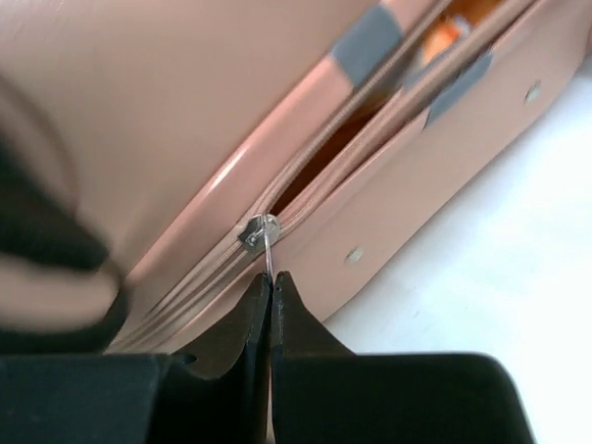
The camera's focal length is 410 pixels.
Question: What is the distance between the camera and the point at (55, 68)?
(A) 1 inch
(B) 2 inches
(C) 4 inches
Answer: C

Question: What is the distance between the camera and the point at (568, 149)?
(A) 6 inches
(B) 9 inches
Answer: B

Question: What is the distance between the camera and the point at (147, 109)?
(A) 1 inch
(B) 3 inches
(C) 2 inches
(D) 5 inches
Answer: D

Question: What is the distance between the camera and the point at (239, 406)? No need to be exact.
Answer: 2 inches.

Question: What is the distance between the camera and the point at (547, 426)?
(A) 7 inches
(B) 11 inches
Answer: A

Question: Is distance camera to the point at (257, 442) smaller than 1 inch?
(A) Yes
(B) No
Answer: B

